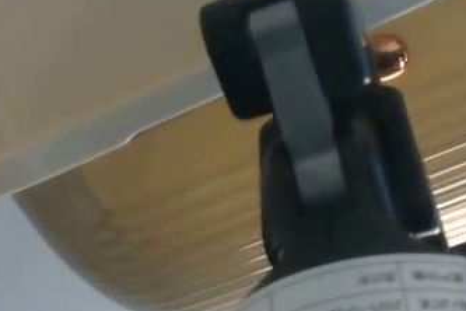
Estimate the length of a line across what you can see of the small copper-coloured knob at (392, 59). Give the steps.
Real span ≈ 1.4 cm
Edge pixels: (385, 34), (397, 76)
Apparent span = √((397 - 385)² + (76 - 34)²) = 44 px
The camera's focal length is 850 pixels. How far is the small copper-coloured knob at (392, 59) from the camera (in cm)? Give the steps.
Distance = focal length · real span / apparent span = 850 · 1.4 / 44 = 27.0 cm
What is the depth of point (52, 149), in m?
0.297
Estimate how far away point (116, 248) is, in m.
0.329
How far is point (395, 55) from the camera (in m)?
0.274
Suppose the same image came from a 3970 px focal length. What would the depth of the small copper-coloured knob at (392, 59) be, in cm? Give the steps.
Distance = focal length · real span / apparent span = 3970 · 1.4 / 44 = 126.3 cm
